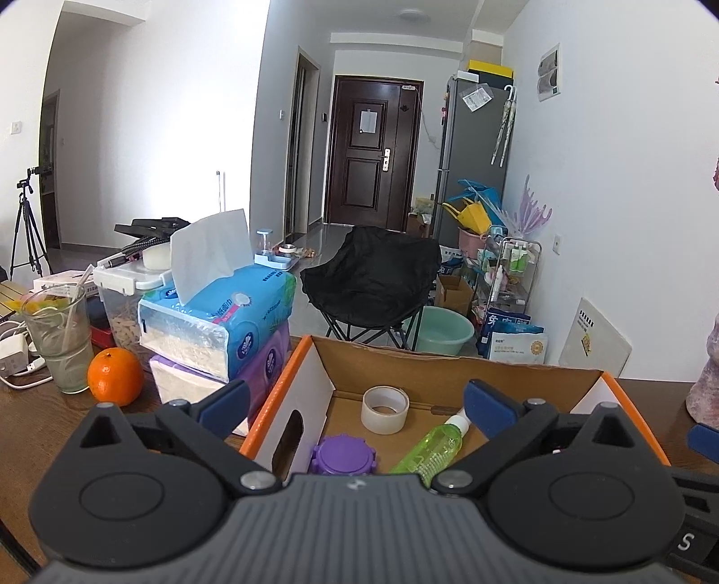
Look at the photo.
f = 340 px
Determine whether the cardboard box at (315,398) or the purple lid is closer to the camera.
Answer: The purple lid.
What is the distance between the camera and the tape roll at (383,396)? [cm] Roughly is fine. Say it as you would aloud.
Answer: Thirty-two centimetres.
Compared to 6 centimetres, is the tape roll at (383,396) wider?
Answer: No.
